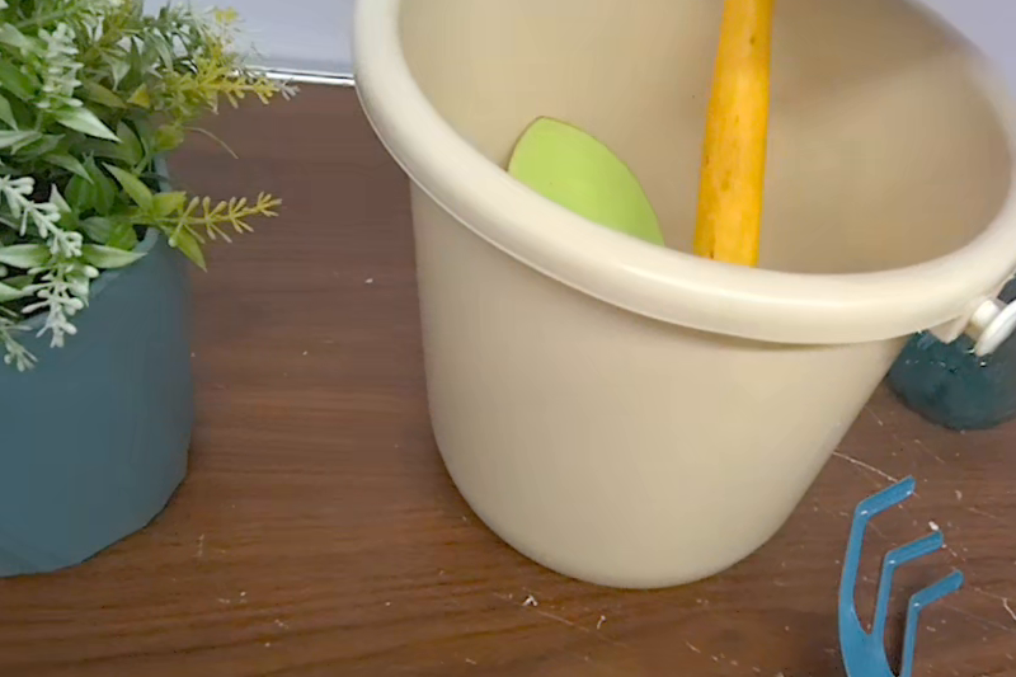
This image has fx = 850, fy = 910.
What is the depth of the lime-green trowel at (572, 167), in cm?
36.4
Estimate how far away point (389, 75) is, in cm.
22.5
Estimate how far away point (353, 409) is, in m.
0.38
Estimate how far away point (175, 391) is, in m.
0.30
